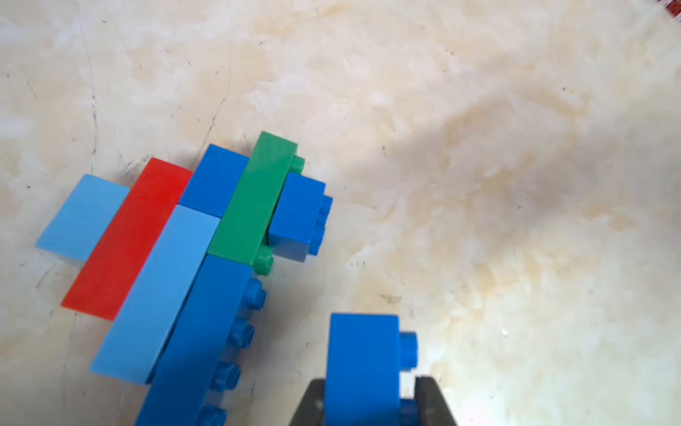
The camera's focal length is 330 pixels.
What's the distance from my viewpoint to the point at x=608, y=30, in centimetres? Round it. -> 33 centimetres
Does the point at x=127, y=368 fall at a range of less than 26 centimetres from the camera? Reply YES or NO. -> YES
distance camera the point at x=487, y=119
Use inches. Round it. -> 10 inches
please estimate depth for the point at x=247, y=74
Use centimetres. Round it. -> 22 centimetres
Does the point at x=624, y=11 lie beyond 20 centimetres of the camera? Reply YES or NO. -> YES
